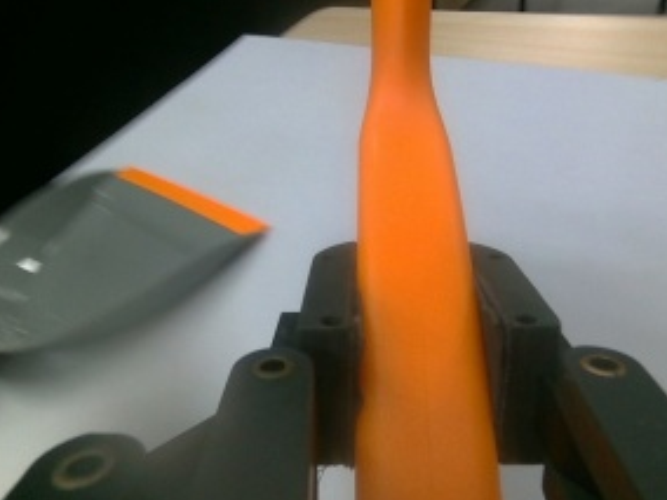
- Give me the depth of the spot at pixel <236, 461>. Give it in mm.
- About 53 millimetres.
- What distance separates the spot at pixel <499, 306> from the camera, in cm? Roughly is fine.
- About 8 centimetres.
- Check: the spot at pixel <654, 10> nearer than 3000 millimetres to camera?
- Yes.
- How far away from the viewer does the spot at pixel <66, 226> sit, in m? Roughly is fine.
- About 0.38 metres.
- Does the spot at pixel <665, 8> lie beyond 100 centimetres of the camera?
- Yes.
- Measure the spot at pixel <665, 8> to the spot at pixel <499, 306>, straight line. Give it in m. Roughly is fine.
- About 1.76 metres.
